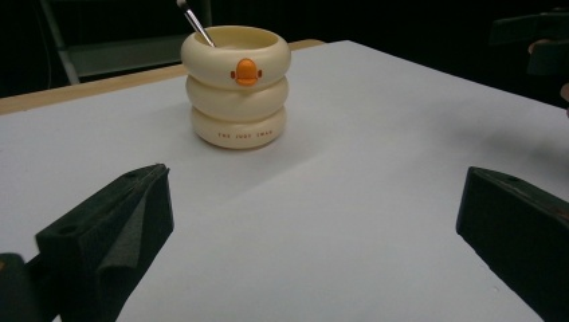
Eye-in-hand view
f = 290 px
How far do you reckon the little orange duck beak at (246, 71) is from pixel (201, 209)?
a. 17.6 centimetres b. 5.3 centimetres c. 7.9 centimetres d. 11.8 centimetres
d.
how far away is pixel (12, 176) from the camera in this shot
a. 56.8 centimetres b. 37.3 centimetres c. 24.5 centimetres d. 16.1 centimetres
c.
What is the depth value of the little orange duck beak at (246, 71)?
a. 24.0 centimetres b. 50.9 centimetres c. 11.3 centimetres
a.
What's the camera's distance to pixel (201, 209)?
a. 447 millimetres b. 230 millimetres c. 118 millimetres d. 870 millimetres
b.
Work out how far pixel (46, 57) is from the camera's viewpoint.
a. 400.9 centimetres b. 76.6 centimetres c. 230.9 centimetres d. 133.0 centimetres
d.
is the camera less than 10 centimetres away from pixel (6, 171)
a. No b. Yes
a.
